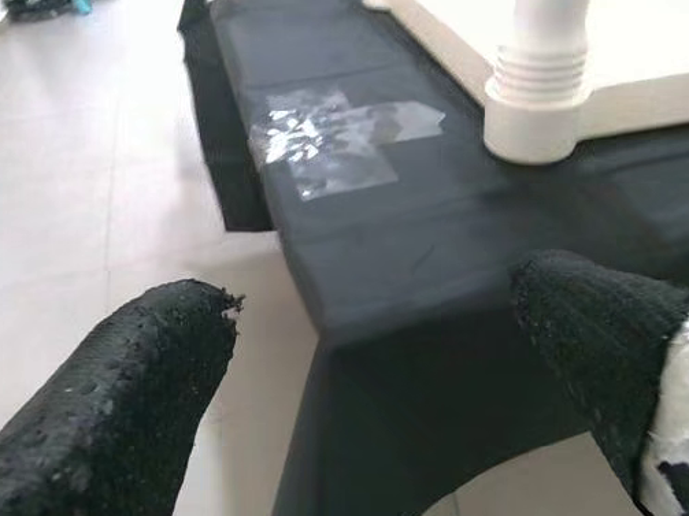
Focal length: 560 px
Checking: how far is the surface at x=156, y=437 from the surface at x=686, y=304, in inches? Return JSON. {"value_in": 2.7}
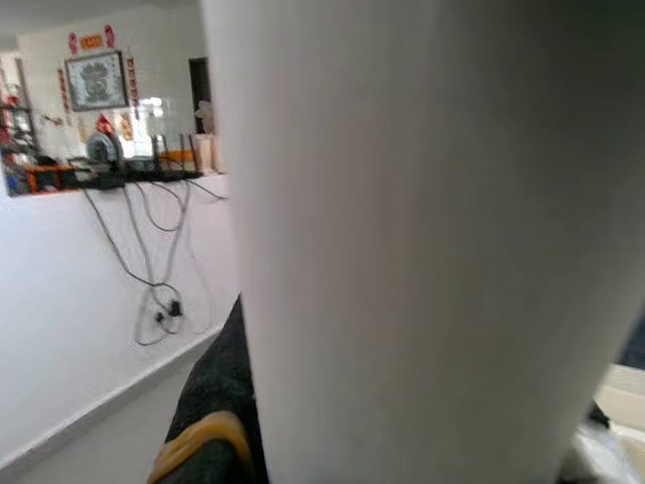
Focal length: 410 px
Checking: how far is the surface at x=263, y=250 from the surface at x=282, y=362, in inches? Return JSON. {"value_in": 0.7}
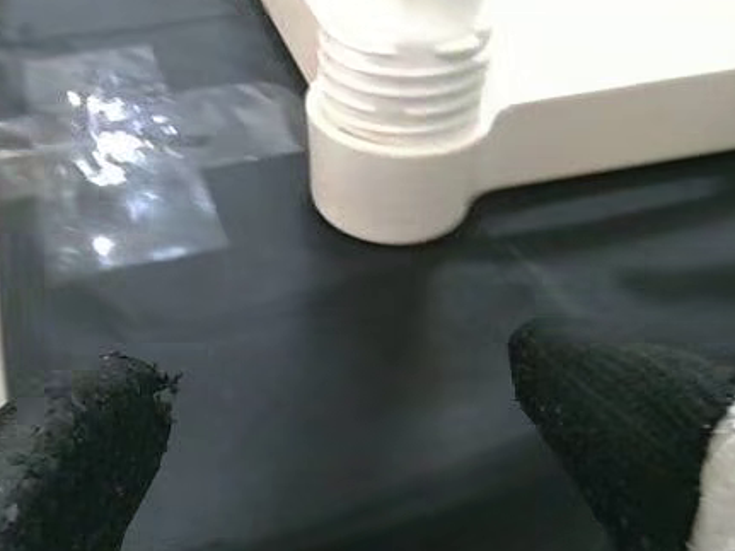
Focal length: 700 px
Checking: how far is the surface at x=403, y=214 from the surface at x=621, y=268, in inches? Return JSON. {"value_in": 2.6}
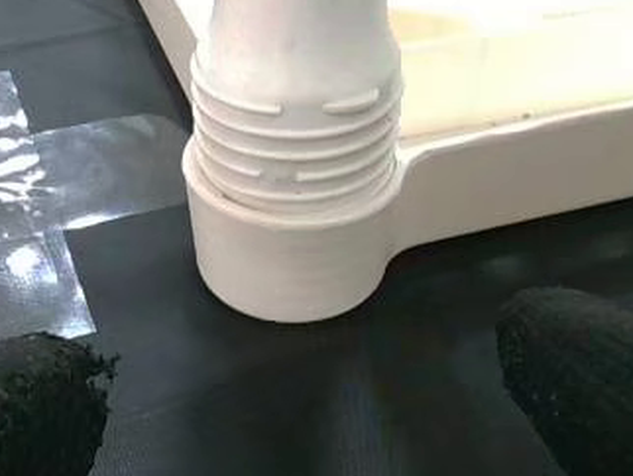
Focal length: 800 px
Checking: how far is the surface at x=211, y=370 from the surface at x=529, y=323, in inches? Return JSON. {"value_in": 4.0}
